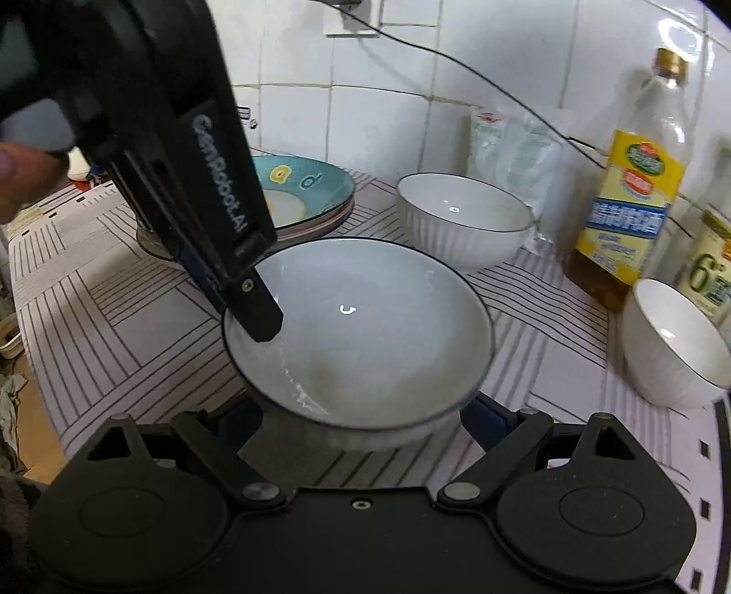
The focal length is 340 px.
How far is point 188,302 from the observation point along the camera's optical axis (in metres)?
0.216

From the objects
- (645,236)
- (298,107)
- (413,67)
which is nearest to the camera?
(645,236)

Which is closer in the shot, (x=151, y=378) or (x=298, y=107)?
(x=151, y=378)

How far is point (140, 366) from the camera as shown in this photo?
6.72 inches

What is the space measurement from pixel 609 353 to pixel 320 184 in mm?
303

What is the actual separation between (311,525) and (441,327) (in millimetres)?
111

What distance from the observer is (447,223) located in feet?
0.710

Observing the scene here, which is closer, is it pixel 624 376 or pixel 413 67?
pixel 624 376

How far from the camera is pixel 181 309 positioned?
8.30 inches

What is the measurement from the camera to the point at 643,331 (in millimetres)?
165

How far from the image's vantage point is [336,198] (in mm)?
274

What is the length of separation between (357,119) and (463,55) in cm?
17.0

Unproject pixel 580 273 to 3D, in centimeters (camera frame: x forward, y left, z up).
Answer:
(27.6, -21.2, 4.4)

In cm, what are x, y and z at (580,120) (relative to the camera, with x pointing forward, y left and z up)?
(25.1, -22.5, 20.5)

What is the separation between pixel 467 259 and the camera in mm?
238

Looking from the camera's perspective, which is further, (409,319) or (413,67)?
(413,67)

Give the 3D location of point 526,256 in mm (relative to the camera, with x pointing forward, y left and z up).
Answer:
(310, -166, 63)

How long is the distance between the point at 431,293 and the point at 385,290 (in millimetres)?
23

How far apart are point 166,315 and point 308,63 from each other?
0.405m

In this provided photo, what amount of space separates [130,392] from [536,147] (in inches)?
15.06

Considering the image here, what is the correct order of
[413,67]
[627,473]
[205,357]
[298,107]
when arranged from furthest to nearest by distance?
[298,107]
[413,67]
[205,357]
[627,473]

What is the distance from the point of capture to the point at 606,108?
22.4 centimetres

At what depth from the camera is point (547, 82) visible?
247 millimetres
